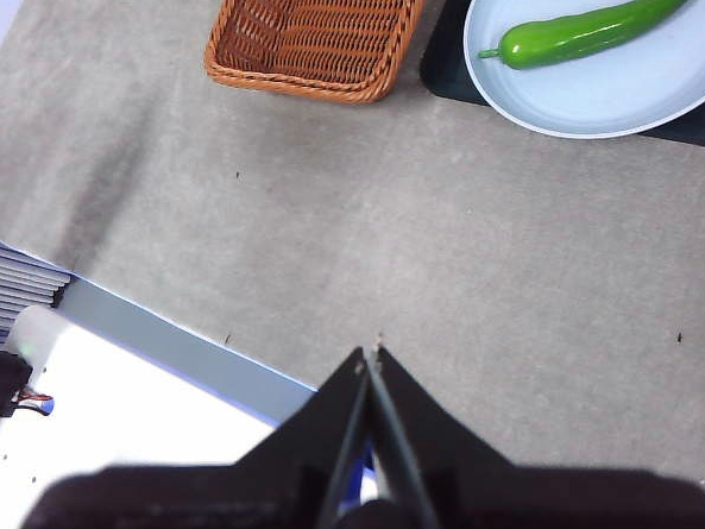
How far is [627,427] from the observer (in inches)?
13.20

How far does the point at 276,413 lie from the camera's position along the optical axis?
0.449 m

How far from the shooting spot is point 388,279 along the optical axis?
1.405ft

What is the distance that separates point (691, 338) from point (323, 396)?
318 mm

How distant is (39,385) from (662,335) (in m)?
0.599

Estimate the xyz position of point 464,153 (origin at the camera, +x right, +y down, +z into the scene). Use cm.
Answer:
(9.0, -8.9, 42.7)

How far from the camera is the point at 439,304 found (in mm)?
406

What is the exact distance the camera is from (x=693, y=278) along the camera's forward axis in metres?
0.339

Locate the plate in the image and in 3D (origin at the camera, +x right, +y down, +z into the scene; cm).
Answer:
(681, 87), at (22.5, -12.1, 35.9)

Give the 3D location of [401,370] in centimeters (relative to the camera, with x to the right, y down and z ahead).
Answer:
(1.0, 2.3, 11.4)

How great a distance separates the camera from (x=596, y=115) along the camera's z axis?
381 mm

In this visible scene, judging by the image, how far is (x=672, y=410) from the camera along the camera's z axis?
32.7 cm

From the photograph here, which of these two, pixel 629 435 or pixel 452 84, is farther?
pixel 452 84

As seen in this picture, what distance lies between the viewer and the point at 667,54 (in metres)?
0.369

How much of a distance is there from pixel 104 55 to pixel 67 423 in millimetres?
427

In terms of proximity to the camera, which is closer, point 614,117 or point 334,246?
point 614,117

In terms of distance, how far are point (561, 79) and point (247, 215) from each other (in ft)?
0.958
